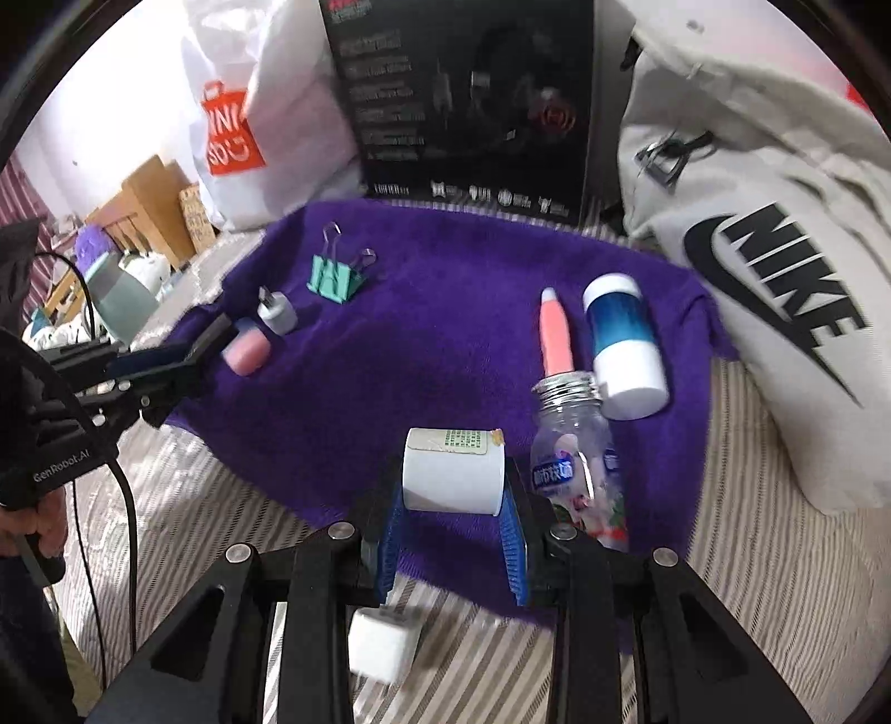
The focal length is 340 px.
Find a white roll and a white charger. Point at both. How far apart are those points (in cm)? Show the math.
White roll: pixel (453, 471), depth ≈ 10.2 cm
White charger: pixel (382, 642), depth ≈ 10.6 cm
Offset in the image plane ≈ 8.3 cm
Depth offset = 10.6 - 10.2 = 0.4 cm
Straight-line distance = √(offset in the image plane² + depth offset²) = √(8.3² + 0.4²) = 8.3 cm
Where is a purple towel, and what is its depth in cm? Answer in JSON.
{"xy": [437, 340], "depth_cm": 20.5}
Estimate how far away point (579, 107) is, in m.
0.168
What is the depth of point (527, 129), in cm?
19.9
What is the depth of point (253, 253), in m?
0.238
